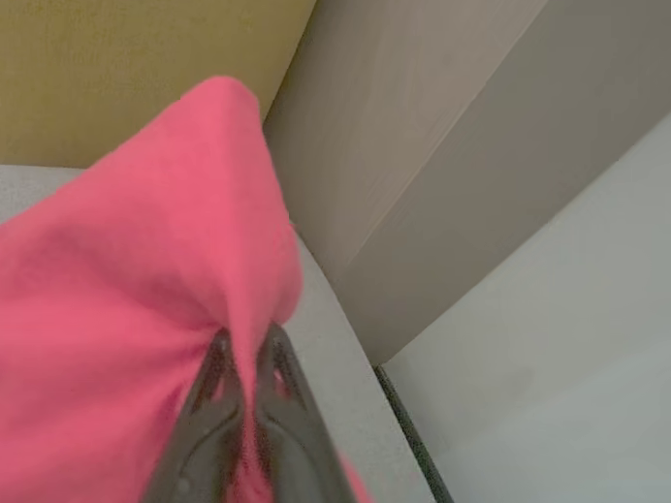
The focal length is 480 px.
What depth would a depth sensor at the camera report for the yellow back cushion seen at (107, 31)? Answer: 34.9 cm
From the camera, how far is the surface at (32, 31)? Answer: 32.7 cm
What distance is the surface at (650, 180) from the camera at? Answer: 44.3 cm
